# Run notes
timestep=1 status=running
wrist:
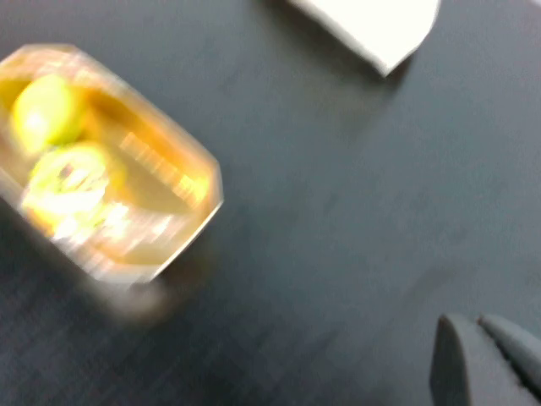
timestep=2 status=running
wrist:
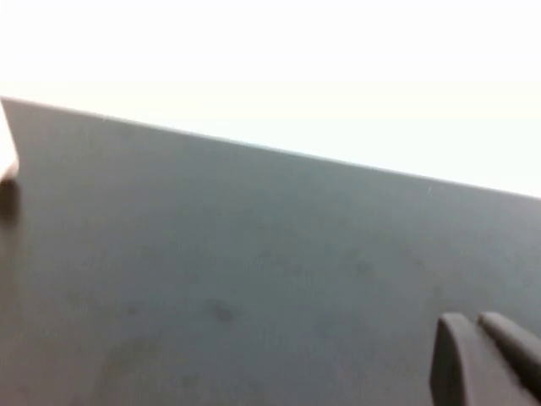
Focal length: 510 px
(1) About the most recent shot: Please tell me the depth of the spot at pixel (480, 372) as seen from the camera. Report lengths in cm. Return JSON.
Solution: {"result_cm": 8.8}
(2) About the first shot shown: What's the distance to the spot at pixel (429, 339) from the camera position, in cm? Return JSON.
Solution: {"result_cm": 33.3}
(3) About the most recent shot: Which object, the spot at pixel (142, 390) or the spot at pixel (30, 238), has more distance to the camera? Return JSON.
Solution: {"result": "spot at pixel (30, 238)"}
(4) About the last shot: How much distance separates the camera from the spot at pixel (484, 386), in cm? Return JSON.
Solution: {"result_cm": 8.4}
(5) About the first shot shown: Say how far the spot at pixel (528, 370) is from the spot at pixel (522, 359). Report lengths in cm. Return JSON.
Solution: {"result_cm": 0.3}
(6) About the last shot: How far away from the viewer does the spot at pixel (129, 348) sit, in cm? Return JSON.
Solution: {"result_cm": 24.8}
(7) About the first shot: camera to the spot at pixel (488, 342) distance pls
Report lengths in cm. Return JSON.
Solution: {"result_cm": 9.9}
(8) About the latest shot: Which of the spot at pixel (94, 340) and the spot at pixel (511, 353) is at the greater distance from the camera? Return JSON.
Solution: {"result": "spot at pixel (94, 340)"}
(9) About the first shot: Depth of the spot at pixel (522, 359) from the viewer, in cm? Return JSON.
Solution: {"result_cm": 9.3}
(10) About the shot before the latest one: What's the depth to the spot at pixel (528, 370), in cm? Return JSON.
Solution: {"result_cm": 9.0}
